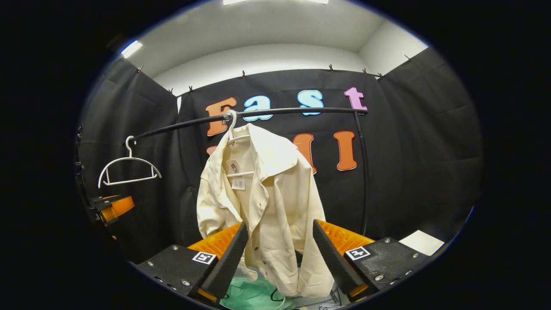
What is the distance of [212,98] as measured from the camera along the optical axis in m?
1.078

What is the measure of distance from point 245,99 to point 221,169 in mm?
913

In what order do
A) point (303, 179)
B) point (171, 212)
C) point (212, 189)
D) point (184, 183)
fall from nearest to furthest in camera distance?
point (303, 179) < point (212, 189) < point (171, 212) < point (184, 183)

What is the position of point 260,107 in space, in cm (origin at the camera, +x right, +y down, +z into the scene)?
(-13.0, -46.4, 104.4)

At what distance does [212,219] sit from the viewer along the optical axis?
15.29 inches

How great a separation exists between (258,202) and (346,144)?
90.8cm

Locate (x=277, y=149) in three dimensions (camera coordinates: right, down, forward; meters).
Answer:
(0.002, -0.020, 0.273)

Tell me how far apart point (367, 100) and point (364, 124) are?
1.036 feet

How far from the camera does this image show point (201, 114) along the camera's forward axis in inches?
41.84

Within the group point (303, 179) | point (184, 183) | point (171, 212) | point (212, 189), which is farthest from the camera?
point (184, 183)

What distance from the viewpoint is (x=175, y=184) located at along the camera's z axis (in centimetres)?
88.6

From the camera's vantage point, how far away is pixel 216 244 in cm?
8.6

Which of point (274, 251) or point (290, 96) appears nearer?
point (274, 251)

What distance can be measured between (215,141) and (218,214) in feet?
2.617

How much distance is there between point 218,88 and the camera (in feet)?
3.573

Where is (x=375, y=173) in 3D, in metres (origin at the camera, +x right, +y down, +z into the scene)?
(0.821, 0.144, 0.925)

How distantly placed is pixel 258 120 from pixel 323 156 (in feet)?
1.889

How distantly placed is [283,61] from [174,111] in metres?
1.279

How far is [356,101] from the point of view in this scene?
0.981 meters

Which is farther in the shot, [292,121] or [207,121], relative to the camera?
[292,121]

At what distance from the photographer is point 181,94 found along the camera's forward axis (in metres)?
1.074

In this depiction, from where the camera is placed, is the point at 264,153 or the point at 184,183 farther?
the point at 184,183

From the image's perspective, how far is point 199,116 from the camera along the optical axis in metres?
1.063
